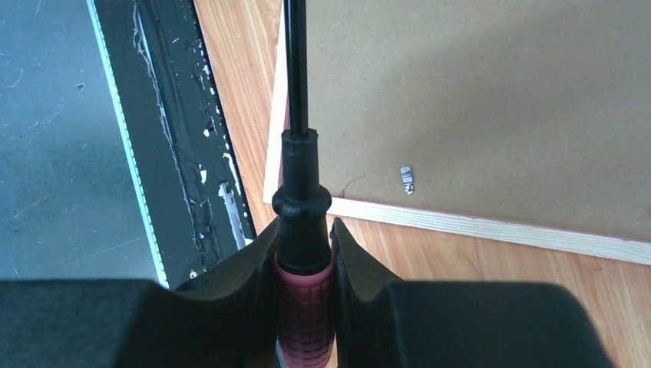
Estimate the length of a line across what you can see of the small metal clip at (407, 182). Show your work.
Actual size: about 2.3 cm
Edges: (405, 166), (410, 194)
Size in the image = sqrt((410 - 405)^2 + (194 - 166)^2) = 28 px
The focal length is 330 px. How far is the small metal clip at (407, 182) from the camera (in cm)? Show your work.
Depth = focal length * actual size / size in the image = 330 * 2.3 / 28 = 27.1 cm
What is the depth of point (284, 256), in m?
0.10
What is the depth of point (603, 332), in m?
0.24
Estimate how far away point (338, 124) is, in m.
0.28
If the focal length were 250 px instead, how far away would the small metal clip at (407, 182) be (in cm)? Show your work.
Depth = focal length * actual size / size in the image = 250 * 2.3 / 28 = 20.5 cm
